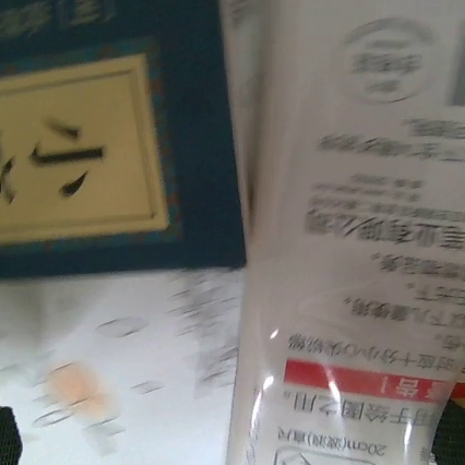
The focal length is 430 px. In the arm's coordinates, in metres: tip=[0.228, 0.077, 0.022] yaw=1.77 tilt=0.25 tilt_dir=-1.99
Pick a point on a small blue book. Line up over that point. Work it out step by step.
Small blue book: pixel (30, 142)
Where the gripper would land: (233, 390)
Gap right in the image ~ -0.037 m
Gap up in the image ~ 0.060 m
Image right, in the arm's axes = (cos(yaw), sin(yaw)) = (cos(1.77), sin(1.77)) = (-0.198, 0.980)
Image up, in the arm's axes = (-sin(yaw), cos(yaw)) = (-0.980, -0.198)
Move = gap right * image right + gap up * image up = -0.037 * (-0.198, 0.980) + 0.060 * (-0.980, -0.198) = (-0.051, -0.048) m
Target = tip + move = (0.228, 0.077) + (-0.051, -0.048) = (0.177, 0.029) m
Distance to move = sqrt((-0.051)**2 + (-0.048)**2) = 0.070 m
Lined up before the move (within 0.02 m)? 0.070 >= 0.02, so no
